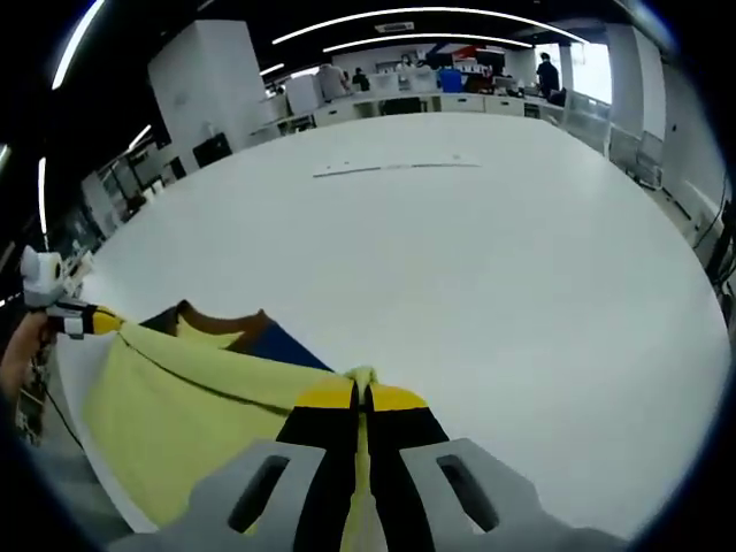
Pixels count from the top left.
Input: Pixel (168, 392) is how far from the camera? Roughly is fine.
Output: Close to 6 in.
Input: In this image, is pixel (211, 372) over 10 in away from the camera? Answer yes or no.
Output: No.
Input: Estimate how far pixel (464, 291) lies from pixel (168, 392) in the physical scene. Roughly is fine.
Output: Looks like 10 in.
